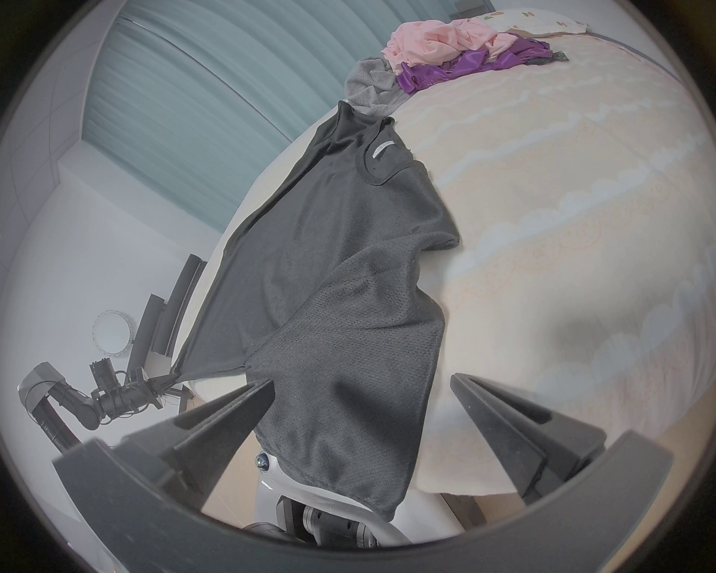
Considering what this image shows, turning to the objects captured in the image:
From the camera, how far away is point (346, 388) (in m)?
0.102

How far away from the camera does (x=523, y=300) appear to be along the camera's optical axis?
2.84 inches

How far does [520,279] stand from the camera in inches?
3.00

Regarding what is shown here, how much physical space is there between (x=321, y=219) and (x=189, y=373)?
439mm

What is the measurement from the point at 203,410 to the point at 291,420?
8.2 cm

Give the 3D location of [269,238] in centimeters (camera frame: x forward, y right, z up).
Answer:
(30.0, -14.8, 7.9)

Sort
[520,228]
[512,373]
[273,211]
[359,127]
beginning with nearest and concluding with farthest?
[512,373]
[520,228]
[359,127]
[273,211]

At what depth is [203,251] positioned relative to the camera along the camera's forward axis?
2.079 meters

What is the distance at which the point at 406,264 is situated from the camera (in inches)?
3.89

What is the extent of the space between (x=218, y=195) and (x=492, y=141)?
251.7 cm

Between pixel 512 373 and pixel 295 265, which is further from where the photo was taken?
pixel 295 265

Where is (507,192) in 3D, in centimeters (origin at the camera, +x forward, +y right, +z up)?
(9.6, 9.4, 6.0)

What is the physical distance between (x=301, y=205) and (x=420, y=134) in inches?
7.43

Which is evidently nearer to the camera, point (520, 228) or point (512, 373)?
point (512, 373)

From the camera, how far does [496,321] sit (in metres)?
0.077

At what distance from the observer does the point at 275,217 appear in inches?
13.30

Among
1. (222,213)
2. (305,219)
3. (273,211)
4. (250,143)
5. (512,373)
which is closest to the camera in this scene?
(512,373)

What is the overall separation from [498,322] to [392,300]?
0.053m

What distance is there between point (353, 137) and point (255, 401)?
34.9 cm

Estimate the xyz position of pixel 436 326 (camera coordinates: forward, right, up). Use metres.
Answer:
(0.092, 0.039, -0.020)

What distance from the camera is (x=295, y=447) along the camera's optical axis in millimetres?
107

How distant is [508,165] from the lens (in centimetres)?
10.1

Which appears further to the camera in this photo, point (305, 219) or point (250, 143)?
point (250, 143)
